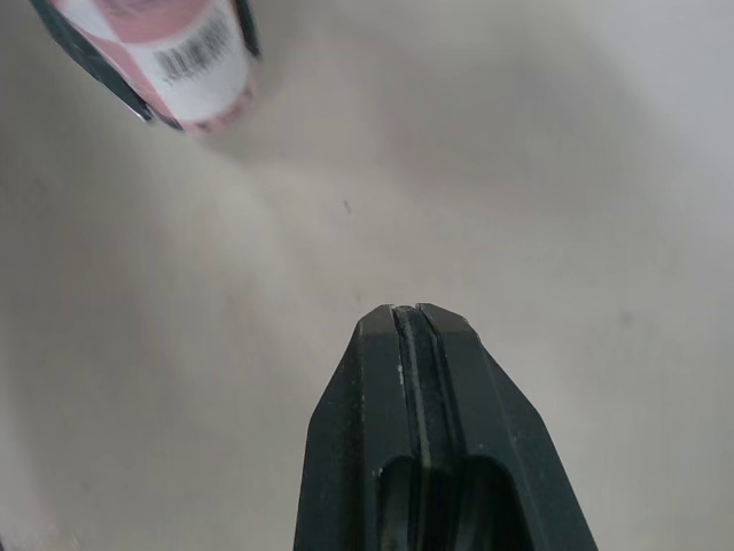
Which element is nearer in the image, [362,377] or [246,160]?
[362,377]

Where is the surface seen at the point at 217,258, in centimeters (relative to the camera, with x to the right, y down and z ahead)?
(-6.0, -0.7, 17.6)

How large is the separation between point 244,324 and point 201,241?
3.8 centimetres

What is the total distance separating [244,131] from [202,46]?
0.048 m

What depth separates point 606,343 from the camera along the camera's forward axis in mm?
163

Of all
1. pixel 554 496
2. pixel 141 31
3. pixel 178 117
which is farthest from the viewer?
pixel 178 117

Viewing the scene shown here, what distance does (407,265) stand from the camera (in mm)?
172

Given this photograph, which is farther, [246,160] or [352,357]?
[246,160]

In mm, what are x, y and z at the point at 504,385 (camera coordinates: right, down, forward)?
(21, 17, 69)

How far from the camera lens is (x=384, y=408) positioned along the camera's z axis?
0.062 meters

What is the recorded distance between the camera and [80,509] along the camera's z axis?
161 mm

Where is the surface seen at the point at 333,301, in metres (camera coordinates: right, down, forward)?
(-0.014, 0.009, 0.170)

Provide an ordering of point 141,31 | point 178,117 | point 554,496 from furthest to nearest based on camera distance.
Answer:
point 178,117 → point 141,31 → point 554,496

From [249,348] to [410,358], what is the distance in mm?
110

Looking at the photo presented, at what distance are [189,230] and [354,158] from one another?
0.072m

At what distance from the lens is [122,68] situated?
14.4 centimetres

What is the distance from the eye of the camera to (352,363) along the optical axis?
0.237 feet

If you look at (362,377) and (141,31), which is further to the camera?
(141,31)

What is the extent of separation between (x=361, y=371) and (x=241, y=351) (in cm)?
11.1

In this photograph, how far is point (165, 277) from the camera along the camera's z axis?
17.5 centimetres

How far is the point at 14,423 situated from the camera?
168 millimetres

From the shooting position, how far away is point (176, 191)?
182 mm

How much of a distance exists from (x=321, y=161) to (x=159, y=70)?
0.065 meters
